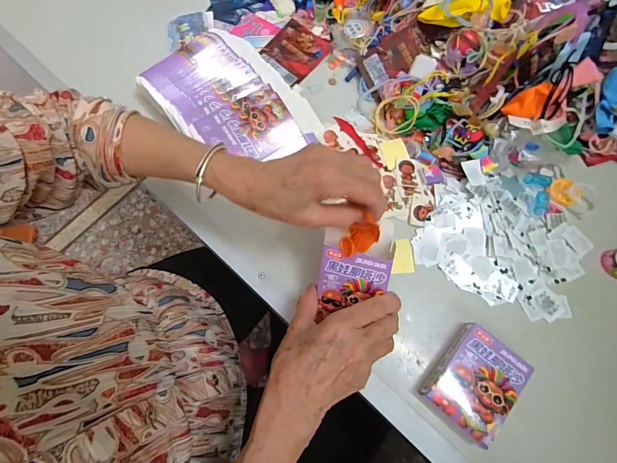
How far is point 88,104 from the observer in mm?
291

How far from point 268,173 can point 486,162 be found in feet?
0.935

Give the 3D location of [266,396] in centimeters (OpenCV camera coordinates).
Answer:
(-3.4, 13.3, 27.3)

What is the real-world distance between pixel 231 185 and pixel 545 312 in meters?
0.358

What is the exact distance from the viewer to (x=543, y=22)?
39.5 cm

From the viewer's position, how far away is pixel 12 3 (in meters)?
0.594

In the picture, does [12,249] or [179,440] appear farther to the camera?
[179,440]

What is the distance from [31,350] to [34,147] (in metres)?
0.156

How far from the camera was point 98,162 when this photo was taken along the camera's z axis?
0.990ft

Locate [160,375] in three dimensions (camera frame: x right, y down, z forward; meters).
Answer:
(-0.132, 0.127, 0.293)

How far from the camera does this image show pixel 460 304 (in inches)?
15.24

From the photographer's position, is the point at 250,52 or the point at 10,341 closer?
the point at 10,341

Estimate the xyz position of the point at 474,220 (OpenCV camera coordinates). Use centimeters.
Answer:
(18.9, -1.3, 40.4)

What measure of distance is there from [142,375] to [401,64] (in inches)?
18.30

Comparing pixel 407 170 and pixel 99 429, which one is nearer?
pixel 99 429

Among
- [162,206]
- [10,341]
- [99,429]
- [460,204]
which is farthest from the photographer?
[162,206]

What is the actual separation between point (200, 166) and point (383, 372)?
0.273 metres

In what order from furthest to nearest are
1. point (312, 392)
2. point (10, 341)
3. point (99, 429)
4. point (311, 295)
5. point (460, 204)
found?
point (460, 204) → point (311, 295) → point (312, 392) → point (99, 429) → point (10, 341)

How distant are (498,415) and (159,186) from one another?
0.439 meters

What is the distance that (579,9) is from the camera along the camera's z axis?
372 millimetres

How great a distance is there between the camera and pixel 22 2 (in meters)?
0.599

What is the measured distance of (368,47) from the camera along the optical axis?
0.472m

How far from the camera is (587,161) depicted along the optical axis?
44.6 cm
